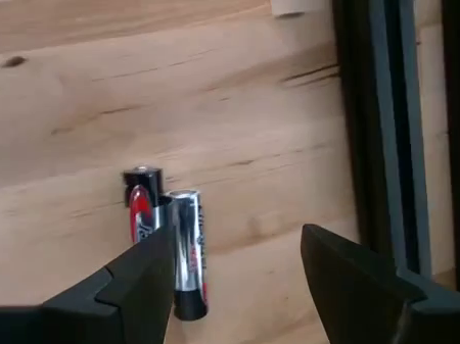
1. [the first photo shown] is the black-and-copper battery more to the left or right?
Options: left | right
left
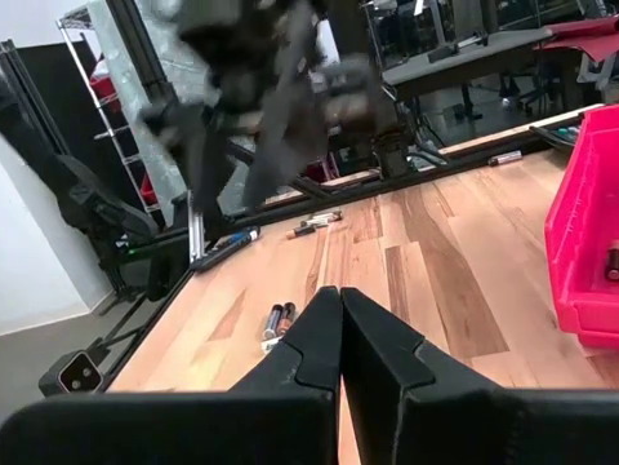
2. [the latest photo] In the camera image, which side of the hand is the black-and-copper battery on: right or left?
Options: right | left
right
